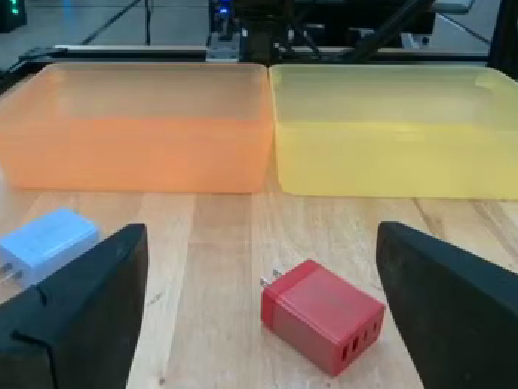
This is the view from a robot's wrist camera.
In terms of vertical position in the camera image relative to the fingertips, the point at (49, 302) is further down.
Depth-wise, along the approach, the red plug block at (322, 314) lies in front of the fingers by 0.12m.
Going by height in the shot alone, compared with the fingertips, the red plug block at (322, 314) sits lower.
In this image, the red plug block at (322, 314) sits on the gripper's right.
